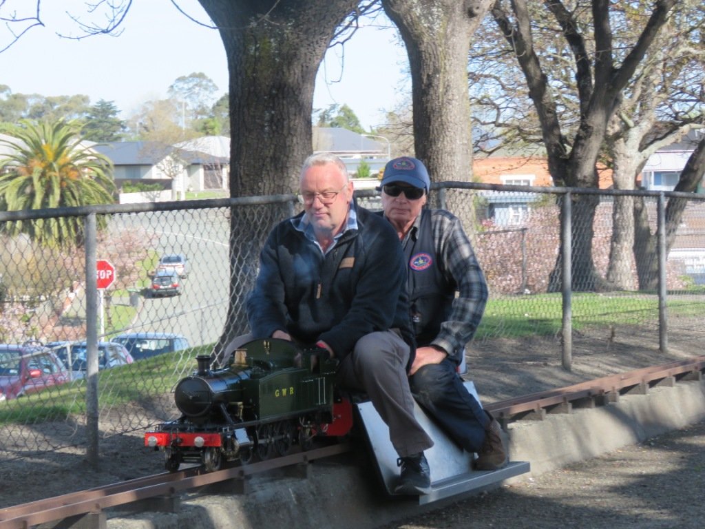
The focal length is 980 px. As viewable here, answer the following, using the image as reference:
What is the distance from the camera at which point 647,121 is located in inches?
1114

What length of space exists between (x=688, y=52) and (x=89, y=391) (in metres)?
22.5

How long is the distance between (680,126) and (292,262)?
2676 cm

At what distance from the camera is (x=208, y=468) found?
15.1 feet

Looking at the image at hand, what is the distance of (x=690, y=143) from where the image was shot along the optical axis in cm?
3195

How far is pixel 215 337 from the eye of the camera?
29.2ft

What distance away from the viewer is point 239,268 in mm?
7664

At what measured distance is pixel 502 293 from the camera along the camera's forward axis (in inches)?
425

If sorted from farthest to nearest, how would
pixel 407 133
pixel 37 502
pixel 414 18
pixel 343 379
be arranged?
pixel 407 133 → pixel 414 18 → pixel 343 379 → pixel 37 502

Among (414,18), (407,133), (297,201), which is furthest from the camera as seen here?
(407,133)

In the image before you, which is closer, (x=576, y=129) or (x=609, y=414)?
(x=609, y=414)

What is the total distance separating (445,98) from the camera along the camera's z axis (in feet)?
42.4

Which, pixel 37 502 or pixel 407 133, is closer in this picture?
pixel 37 502

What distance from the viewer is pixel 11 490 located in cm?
548

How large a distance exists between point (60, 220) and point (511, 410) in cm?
342

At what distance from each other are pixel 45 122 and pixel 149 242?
40132mm

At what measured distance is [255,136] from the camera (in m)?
8.68

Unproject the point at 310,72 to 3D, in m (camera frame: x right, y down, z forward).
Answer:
(-0.38, -1.73, 8.79)

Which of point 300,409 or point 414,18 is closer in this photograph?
point 300,409

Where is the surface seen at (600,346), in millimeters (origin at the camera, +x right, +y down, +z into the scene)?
(3007, 988, 11828)

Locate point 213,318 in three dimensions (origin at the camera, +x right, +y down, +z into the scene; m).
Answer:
(-1.21, 0.47, 8.51)

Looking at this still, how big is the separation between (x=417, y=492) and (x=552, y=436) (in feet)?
7.69

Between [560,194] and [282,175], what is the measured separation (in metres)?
2.86
